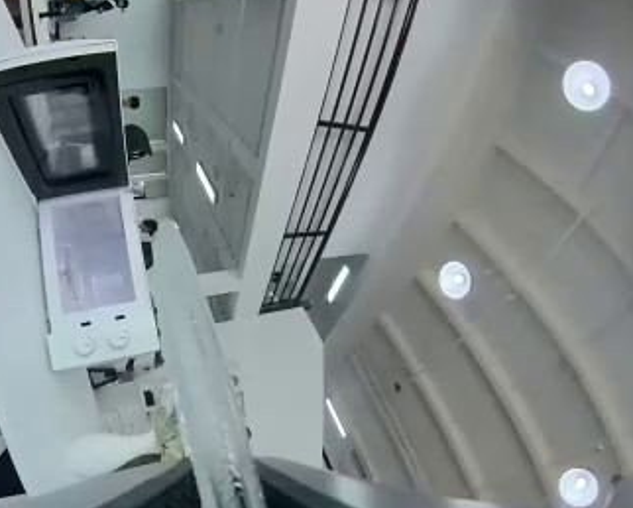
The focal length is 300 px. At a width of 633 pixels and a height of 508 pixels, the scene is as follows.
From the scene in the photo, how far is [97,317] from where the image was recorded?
1.810 ft

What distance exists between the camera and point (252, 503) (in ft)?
0.246

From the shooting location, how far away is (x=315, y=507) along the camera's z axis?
62 mm

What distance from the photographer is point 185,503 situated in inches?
2.72

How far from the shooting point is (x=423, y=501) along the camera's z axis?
2.65 inches

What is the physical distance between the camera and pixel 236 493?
0.077m

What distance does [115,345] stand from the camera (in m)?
0.536
